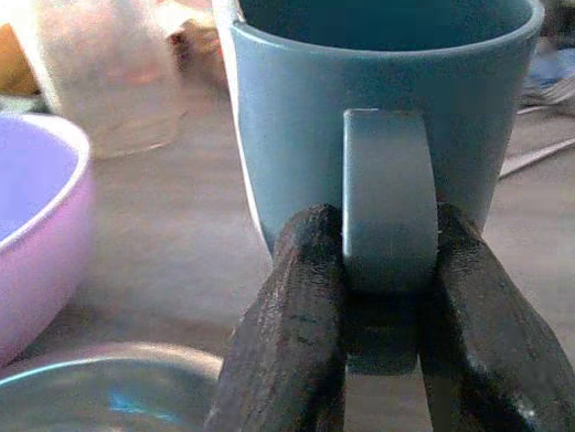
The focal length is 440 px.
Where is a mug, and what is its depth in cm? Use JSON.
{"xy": [375, 75], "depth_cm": 7.8}
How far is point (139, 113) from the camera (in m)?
0.27
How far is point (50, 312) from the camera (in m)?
0.14
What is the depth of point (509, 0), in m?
0.12
